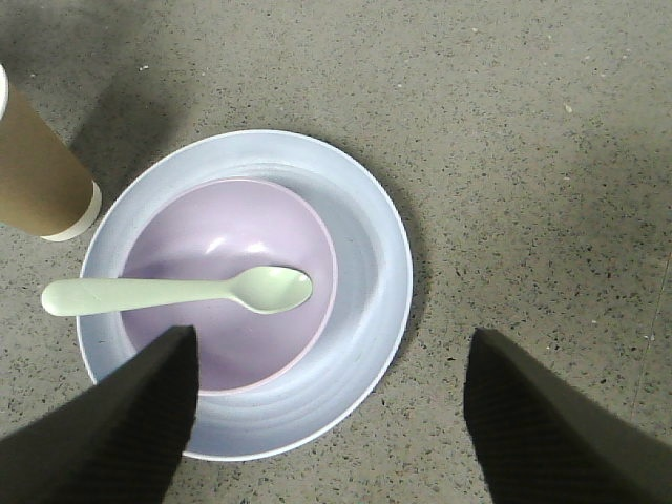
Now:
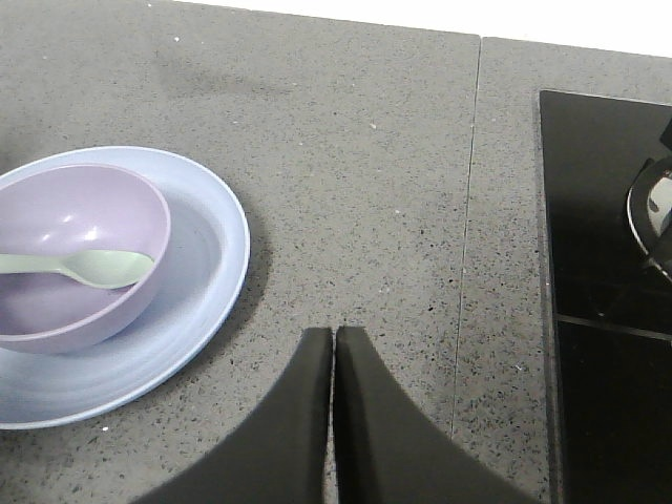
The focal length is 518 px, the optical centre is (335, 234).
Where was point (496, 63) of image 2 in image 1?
out of view
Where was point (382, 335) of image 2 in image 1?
hidden
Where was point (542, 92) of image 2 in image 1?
out of view
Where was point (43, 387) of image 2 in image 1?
[217, 422]
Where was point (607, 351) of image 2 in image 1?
out of view
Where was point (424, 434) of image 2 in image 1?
on the gripper
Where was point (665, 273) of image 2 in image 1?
out of view
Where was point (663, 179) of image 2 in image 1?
out of view
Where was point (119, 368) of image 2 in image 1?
[283, 413]
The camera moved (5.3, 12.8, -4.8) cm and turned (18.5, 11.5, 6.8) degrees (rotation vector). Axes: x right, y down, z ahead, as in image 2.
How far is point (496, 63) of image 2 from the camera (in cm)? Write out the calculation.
In image 1: out of view, so can't triangulate
Estimated depth ≈ 54.8 cm
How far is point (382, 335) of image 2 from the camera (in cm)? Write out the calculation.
In image 1: hidden, so can't triangulate
Estimated depth ≈ 32.5 cm
